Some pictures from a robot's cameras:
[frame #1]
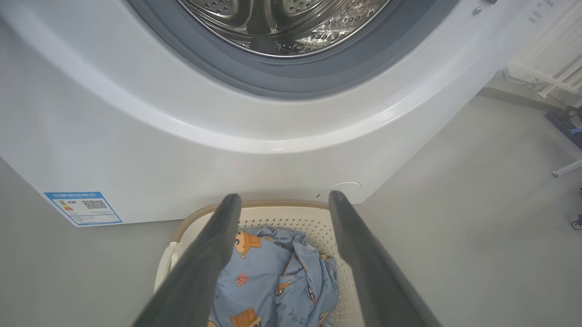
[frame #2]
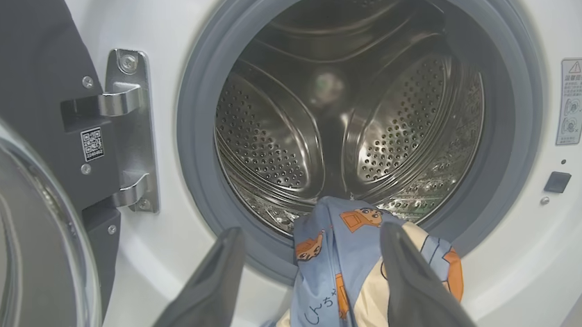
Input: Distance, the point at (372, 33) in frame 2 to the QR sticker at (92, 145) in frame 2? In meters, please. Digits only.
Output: 0.452
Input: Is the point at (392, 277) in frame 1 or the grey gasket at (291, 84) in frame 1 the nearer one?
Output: point at (392, 277) in frame 1
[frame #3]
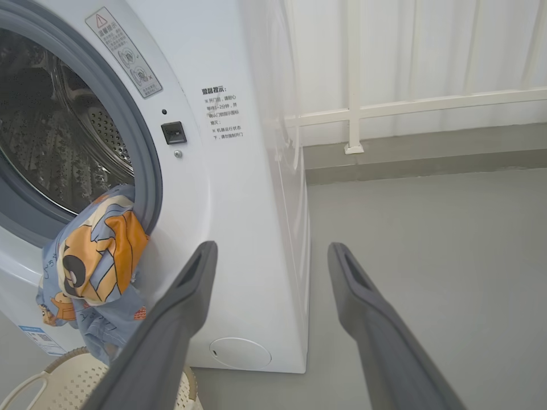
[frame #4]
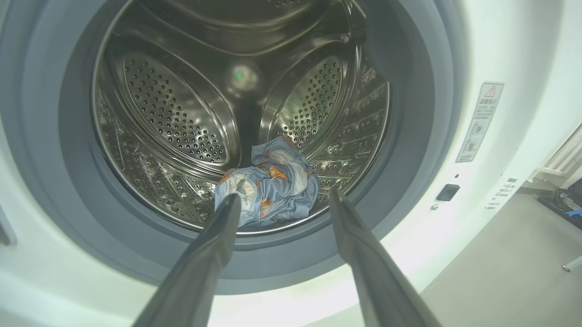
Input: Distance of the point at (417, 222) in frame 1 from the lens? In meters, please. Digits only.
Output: 0.573
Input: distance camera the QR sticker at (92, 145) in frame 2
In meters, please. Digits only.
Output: 0.226
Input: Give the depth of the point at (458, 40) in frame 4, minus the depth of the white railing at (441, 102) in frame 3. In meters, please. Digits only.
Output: -0.746
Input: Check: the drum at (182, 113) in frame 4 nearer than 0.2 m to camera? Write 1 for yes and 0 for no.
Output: 0
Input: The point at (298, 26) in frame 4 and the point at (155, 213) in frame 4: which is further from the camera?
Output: point at (298, 26) in frame 4
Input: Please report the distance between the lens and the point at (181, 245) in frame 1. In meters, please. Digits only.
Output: 0.283
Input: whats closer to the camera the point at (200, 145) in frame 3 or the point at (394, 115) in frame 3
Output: point at (200, 145) in frame 3
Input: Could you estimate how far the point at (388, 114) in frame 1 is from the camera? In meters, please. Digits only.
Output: 0.315
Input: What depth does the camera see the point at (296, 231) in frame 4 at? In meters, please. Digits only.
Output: 0.294
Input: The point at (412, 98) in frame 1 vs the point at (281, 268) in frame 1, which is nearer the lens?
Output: point at (412, 98) in frame 1
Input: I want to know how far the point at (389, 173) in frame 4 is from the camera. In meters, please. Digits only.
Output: 0.237
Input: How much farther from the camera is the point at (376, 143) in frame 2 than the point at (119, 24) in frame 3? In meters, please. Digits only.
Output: 0.409
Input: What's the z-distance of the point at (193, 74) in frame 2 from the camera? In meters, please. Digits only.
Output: 0.261
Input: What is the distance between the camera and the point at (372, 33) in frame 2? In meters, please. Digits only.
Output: 0.544
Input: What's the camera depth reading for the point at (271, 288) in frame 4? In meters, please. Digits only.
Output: 0.257
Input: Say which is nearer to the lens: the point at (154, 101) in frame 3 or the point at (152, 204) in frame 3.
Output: point at (154, 101) in frame 3
